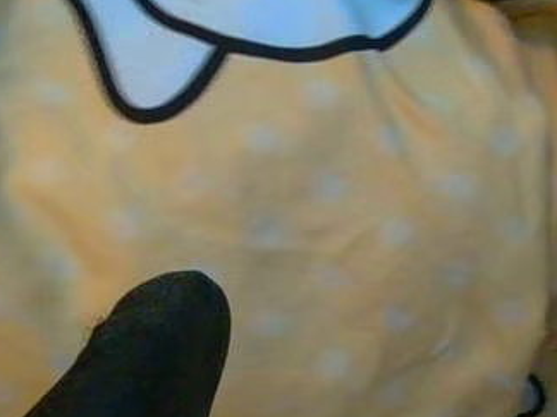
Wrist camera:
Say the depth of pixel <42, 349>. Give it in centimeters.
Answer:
22.8
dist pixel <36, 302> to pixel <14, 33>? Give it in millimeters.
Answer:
91
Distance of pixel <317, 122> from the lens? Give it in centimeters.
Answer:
24.3
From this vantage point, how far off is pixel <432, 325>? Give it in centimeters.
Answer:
25.1
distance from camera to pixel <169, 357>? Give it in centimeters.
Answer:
7.8
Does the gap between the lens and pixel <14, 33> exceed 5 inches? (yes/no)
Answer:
yes
